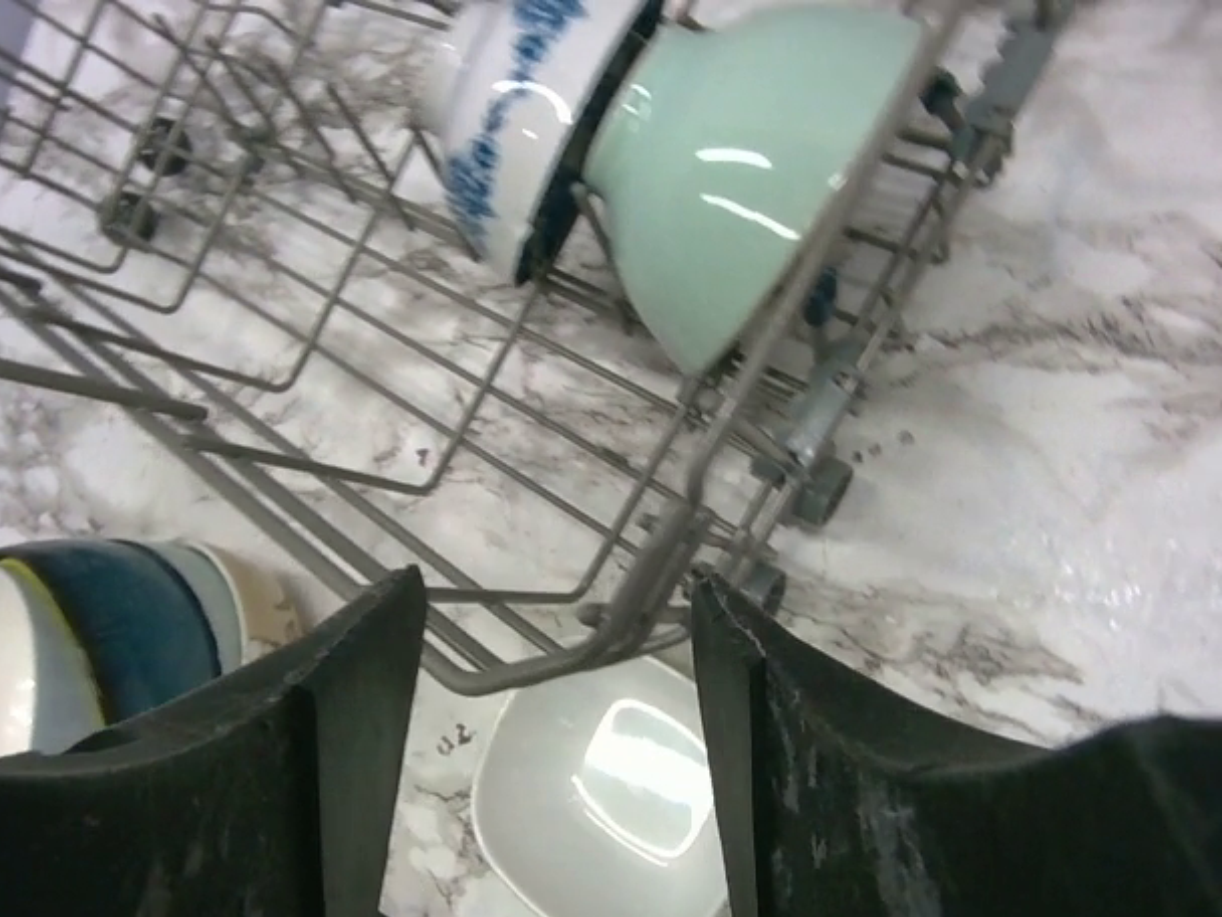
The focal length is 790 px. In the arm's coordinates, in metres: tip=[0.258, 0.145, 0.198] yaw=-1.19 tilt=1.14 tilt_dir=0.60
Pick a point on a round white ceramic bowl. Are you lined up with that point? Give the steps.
Round white ceramic bowl: at (593, 819)
Spot straight below the gripper: (772, 629)
Error right in the image ≈ -0.080 m
Error up in the image ≈ -0.076 m
Image right, in the arm's axes = (cos(yaw), sin(yaw)) = (cos(-1.19), sin(-1.19)) = (0.372, -0.928)
Image up, in the arm's axes = (-sin(yaw), cos(yaw)) = (0.928, 0.372)
Move = error right × image right + error up × image up = -0.080 × (0.372, -0.928) + (-0.076) × (0.928, 0.372) = (-0.100, 0.046) m
Goal = tip + move = (0.258, 0.145) + (-0.100, 0.046) = (0.158, 0.191) m
Length of the move = √((-0.100)² + 0.046²) = 0.110 m
Lined up (within 0.02 m)? 0.110 ≥ 0.02, so no
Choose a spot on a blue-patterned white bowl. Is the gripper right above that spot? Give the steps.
Blue-patterned white bowl: at (527, 71)
Spot straight below the gripper: (772, 629)
Error right in the image ≈ -0.031 m
Error up in the image ≈ 0.162 m
Image right, in the arm's axes = (cos(yaw), sin(yaw)) = (cos(-1.19), sin(-1.19)) = (0.372, -0.928)
Image up, in the arm's axes = (-sin(yaw), cos(yaw)) = (0.928, 0.372)
Move = error right × image right + error up × image up = -0.031 × (0.372, -0.928) + 0.162 × (0.928, 0.372) = (0.139, 0.089) m
Goal = tip + move = (0.258, 0.145) + (0.139, 0.089) = (0.397, 0.234) m
Length of the move = √(0.139² + 0.089²) = 0.165 m
Lined up (within 0.02 m)? 0.165 ≥ 0.02, so no
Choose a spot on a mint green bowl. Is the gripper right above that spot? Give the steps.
Mint green bowl: at (736, 125)
Spot straight below the gripper: (772, 629)
Error right in the image ≈ 0.030 m, after correcting for the viewing angle (in raw pixels, the point is left of the landing spot)
Error up in the image ≈ 0.123 m
Image right, in the arm's axes = (cos(yaw), sin(yaw)) = (cos(-1.19), sin(-1.19)) = (0.372, -0.928)
Image up, in the arm's axes = (-sin(yaw), cos(yaw)) = (0.928, 0.372)
Move = error right × image right + error up × image up = 0.030 × (0.372, -0.928) + 0.123 × (0.928, 0.372) = (0.125, 0.018) m
Goal = tip + move = (0.258, 0.145) + (0.125, 0.018) = (0.383, 0.163) m
Length of the move = √(0.125² + 0.018²) = 0.126 m
Lined up (within 0.02 m)? 0.126 ≥ 0.02, so no
